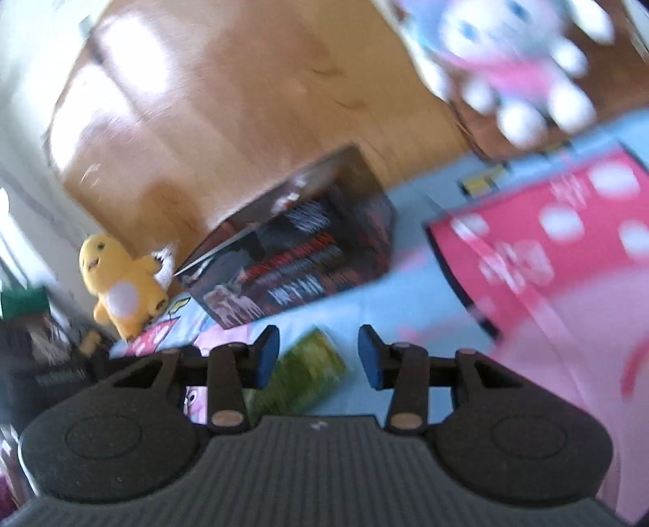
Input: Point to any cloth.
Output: x=405, y=291
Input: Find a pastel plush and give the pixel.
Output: x=514, y=52
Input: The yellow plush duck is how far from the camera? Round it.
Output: 19 inches
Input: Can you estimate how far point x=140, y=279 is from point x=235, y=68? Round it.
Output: 17 inches
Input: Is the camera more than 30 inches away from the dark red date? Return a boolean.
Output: no dark red date visible
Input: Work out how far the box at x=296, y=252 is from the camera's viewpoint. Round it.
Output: 9 inches
